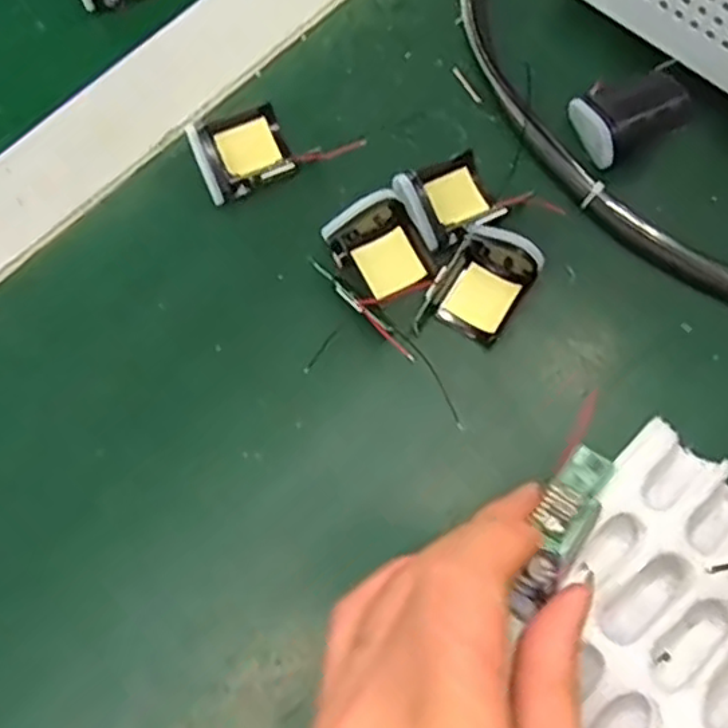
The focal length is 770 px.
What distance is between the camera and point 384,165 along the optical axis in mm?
352

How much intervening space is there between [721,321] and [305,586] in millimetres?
207

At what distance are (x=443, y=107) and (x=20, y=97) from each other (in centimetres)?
20.5

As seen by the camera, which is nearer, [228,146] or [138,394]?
[138,394]

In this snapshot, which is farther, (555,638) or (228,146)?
(228,146)

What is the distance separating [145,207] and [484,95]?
16.4 centimetres

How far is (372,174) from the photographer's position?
35.0 cm

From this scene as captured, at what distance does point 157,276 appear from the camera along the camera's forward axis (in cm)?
33.4

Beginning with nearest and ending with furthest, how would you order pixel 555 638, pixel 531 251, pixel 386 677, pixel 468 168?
pixel 386 677, pixel 555 638, pixel 531 251, pixel 468 168

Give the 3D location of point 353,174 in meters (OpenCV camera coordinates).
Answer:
(-0.005, -0.085, 0.350)

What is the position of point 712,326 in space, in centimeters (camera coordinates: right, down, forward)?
(14.8, -1.6, 32.8)

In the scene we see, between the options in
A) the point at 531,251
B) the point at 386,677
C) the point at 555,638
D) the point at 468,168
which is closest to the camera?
the point at 386,677

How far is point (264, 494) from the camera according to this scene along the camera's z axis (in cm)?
30.9

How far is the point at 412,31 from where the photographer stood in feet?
1.23

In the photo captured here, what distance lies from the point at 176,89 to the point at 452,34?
5.28 inches

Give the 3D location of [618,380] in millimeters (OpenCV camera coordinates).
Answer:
(106, 7, 319)

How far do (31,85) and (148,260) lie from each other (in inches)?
4.87

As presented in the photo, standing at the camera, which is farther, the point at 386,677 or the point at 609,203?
the point at 609,203

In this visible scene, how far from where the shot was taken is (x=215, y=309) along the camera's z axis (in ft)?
1.09

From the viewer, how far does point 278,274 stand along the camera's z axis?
1.098ft

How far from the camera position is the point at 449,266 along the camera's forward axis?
32.5cm

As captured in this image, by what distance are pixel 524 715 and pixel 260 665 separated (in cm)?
12.0

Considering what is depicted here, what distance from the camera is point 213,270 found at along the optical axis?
1.102ft
